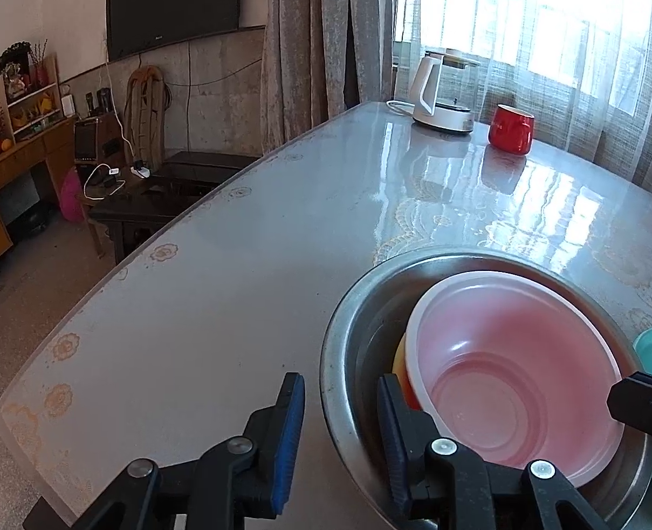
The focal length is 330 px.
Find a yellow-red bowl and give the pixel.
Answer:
(399,366)

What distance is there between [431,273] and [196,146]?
1635 millimetres

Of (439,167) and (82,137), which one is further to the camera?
(82,137)

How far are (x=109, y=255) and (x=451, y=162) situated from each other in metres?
1.759

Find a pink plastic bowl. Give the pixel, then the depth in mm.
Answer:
(514, 377), 158 mm

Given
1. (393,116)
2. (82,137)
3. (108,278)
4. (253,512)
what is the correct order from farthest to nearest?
(82,137) → (393,116) → (108,278) → (253,512)

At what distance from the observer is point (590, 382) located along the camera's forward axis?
4.64 inches

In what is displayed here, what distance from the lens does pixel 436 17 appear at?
2.819 feet

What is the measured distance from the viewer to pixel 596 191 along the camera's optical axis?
18.60 inches

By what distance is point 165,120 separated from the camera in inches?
57.80

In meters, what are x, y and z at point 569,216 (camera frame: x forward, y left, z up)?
(0.360, -0.330, 0.074)

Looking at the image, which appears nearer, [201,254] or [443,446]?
[443,446]

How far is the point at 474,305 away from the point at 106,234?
2.018 meters

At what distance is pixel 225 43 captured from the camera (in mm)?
1174

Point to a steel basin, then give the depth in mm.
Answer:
(347, 350), 130 mm

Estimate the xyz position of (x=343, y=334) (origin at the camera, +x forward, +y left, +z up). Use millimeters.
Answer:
(135, -7, -29)

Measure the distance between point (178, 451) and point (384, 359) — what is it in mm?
116

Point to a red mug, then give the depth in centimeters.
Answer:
[512,129], 51.5 centimeters

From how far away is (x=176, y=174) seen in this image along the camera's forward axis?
4.253 ft

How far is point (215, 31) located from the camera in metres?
1.111

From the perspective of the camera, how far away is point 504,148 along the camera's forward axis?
54.6cm

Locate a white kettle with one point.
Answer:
[441,91]
